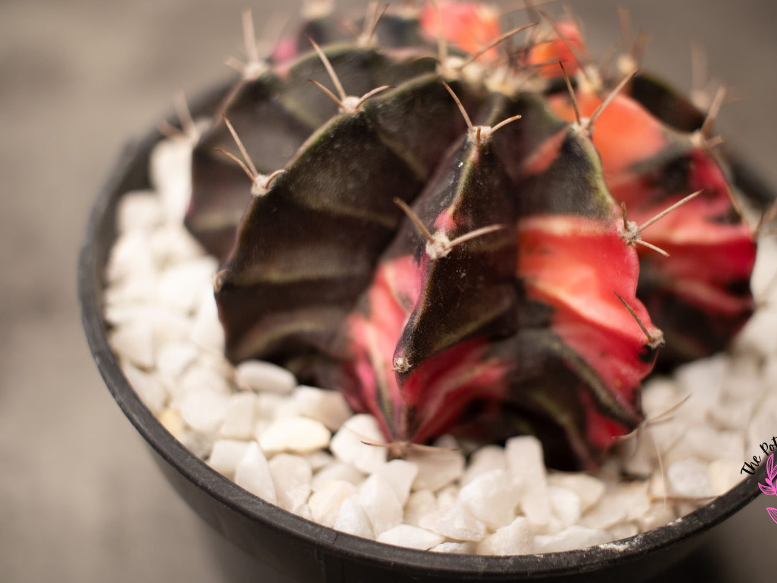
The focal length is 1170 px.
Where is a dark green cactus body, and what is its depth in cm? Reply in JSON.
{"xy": [414, 262], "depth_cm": 11.7}
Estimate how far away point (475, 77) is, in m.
0.124
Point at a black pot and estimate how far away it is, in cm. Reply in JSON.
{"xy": [386, 560], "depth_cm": 10.8}
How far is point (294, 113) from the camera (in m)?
0.128
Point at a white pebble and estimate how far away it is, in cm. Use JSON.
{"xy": [530, 477], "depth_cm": 12.5}
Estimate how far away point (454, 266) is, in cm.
11.3
